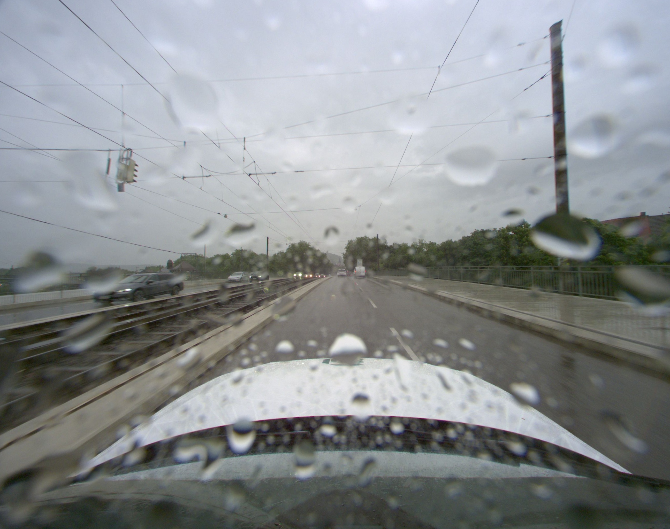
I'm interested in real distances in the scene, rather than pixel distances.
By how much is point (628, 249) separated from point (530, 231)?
18914mm

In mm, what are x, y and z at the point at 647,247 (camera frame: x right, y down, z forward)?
(43351, -2115, 35255)

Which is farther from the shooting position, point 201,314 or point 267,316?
point 201,314

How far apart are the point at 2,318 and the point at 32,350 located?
12580 millimetres

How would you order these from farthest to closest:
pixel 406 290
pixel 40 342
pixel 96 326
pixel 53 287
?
pixel 53 287
pixel 406 290
pixel 96 326
pixel 40 342

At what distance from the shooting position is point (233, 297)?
12.6m

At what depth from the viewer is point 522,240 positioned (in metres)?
49.2

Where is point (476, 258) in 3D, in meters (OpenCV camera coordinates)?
(31.75, -0.93, 58.29)

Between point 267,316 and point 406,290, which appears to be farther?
point 406,290

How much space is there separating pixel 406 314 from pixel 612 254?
113 ft

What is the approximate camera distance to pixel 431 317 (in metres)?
7.39

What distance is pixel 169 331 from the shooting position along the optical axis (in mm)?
6237

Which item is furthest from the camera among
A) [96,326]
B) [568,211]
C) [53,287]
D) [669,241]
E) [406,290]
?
[669,241]

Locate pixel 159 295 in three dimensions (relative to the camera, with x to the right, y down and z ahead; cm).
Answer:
(-1033, 186, 1433)

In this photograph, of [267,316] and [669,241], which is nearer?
[267,316]

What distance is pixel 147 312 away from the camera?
27.0 ft

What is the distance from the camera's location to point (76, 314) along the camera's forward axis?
324 inches

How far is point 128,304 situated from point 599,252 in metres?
43.4

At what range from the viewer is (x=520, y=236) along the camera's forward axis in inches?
1868

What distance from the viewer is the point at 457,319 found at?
23.4 ft

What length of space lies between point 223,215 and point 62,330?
22749 millimetres

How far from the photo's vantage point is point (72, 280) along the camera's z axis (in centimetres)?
1900

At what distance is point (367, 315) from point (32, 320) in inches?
393
